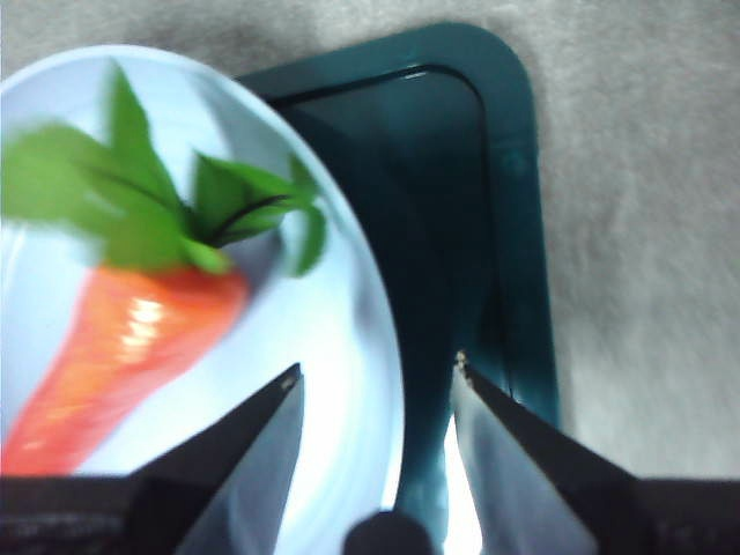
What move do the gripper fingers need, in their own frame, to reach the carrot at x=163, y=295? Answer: 5.9 cm left, 1.7 cm up, 2.5 cm forward.
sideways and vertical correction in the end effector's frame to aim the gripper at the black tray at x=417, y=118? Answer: 1.0 cm right, 6.0 cm up.
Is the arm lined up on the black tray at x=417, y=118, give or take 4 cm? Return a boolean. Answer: False
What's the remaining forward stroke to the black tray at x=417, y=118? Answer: 5.3 cm.
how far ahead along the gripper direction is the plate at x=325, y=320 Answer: 4.2 cm.
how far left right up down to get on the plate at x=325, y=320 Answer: 1.8 cm left, 0.0 cm up.
